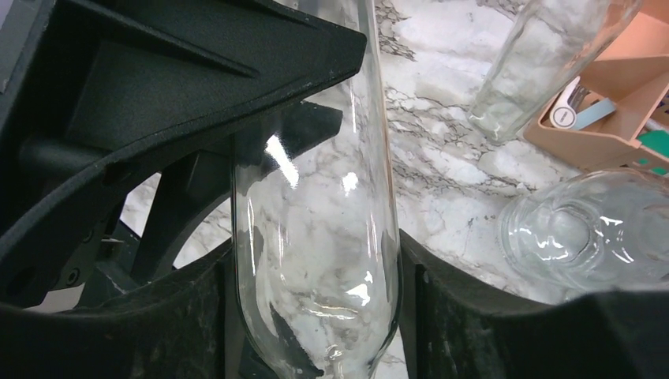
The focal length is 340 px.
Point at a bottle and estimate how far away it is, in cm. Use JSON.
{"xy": [565, 31], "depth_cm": 20.3}
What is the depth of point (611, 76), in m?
0.331
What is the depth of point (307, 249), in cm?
11.0
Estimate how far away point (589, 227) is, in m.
0.233
